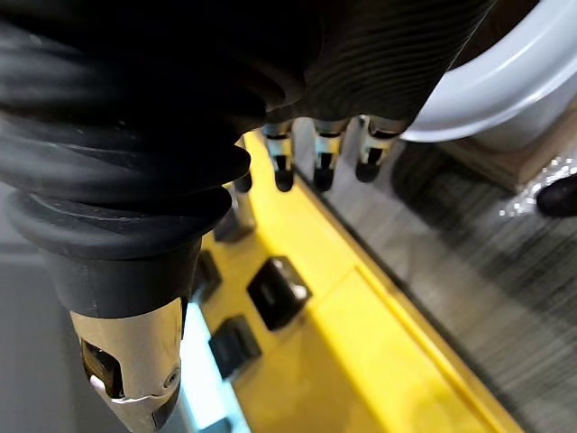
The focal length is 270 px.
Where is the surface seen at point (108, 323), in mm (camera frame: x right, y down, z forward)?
(-46, 26, 73)

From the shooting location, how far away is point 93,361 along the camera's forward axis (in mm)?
79

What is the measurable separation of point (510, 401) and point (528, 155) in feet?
1.425

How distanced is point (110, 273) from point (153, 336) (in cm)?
2.8

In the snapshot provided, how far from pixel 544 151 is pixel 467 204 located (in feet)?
0.461

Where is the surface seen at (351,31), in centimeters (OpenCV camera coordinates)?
(1.6, -4.6, 6.3)

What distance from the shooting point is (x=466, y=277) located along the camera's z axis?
0.524 meters

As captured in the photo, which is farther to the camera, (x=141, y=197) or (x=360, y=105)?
(x=360, y=105)

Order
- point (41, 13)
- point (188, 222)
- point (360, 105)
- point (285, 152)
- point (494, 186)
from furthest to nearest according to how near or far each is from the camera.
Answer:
point (494, 186) → point (285, 152) → point (360, 105) → point (188, 222) → point (41, 13)

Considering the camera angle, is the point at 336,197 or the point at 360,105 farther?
the point at 336,197

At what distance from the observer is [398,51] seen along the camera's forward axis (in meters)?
0.070

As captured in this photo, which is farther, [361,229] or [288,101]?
[361,229]

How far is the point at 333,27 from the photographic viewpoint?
61mm

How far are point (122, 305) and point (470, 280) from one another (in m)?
0.608

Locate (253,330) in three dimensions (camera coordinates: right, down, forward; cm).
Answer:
(-5.7, 21.1, 55.9)

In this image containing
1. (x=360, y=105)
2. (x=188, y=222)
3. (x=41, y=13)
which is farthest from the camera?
(x=360, y=105)

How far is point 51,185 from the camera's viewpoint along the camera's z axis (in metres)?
0.050

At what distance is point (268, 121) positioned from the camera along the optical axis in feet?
0.331

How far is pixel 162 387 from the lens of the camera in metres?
0.094

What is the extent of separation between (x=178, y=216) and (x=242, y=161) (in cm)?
2.1

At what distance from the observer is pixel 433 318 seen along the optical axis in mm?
550

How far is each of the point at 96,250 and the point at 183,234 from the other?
0.018m

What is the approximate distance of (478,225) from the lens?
518mm
